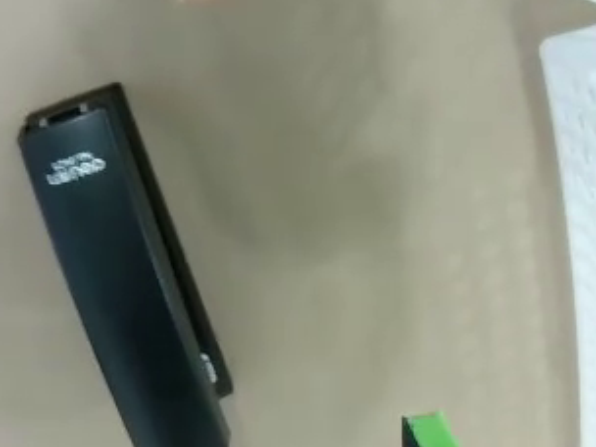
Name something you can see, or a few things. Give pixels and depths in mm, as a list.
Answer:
- stapler [128, 277]: 193 mm

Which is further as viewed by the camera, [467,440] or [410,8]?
[467,440]

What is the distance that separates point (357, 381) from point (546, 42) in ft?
0.469

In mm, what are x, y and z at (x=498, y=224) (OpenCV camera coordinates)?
(75, 0, 257)

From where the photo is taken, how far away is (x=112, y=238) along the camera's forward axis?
0.627 feet

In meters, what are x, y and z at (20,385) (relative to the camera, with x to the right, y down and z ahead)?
(-0.103, 0.061, 0.247)

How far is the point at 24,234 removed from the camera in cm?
22.8

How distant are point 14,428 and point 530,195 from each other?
21.5cm

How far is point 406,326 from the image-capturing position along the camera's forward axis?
0.265 metres

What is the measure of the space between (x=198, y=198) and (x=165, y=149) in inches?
0.79

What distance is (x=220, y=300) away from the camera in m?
0.249

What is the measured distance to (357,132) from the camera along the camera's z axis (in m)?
0.236

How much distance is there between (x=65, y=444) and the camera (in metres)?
0.259

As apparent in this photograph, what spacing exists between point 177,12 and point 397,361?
0.496 ft

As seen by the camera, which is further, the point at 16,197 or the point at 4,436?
the point at 4,436

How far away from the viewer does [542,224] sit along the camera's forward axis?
0.260m

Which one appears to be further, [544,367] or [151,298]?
[544,367]

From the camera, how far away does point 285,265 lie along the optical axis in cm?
24.8
